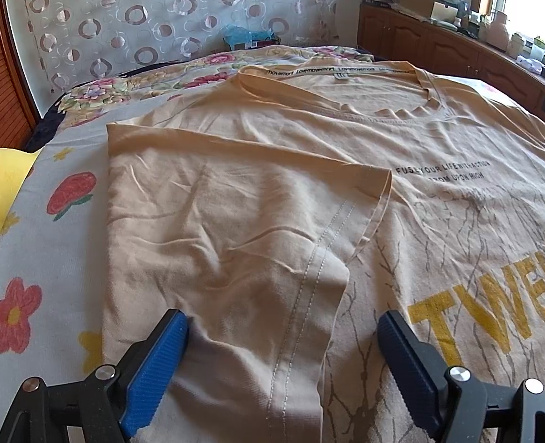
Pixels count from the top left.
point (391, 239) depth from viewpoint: 14.1 cm
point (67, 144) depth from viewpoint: 23.7 cm
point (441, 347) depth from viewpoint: 10.2 cm
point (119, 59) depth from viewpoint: 147.7 cm
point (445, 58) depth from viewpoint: 118.4 cm
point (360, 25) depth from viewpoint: 176.4 cm
